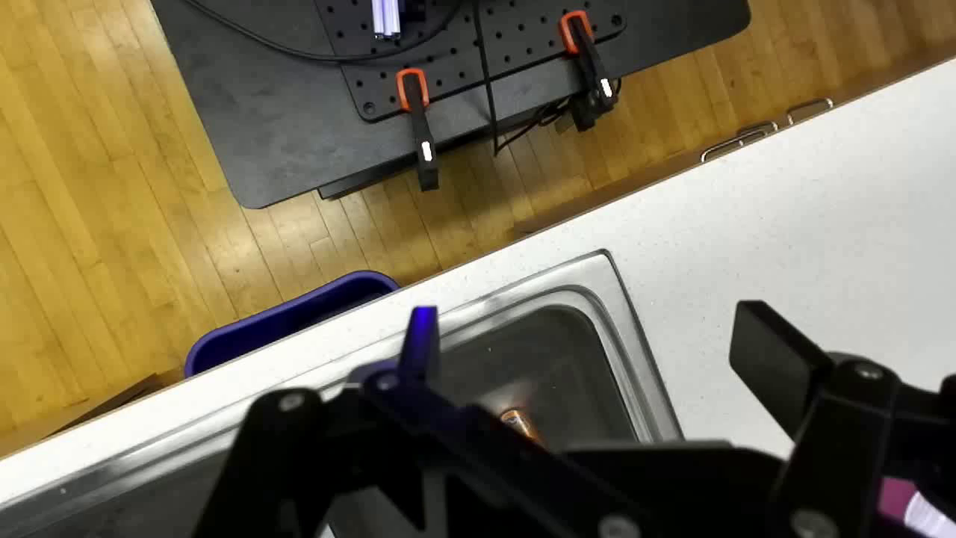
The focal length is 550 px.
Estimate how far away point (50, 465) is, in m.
0.556
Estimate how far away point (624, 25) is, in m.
0.594
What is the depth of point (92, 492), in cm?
56.1
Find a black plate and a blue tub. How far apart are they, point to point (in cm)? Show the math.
Black plate: at (515, 42), depth ≈ 57.6 cm
Blue tub: at (291, 317), depth ≈ 100.2 cm
Difference in the image plane ≈ 51.1 cm
Depth difference = 100.2 − 57.6 = 42.6 cm
Distance = √(difference in the image plane² + depth difference²) = √(51.1² + 42.6²) = 66.5 cm
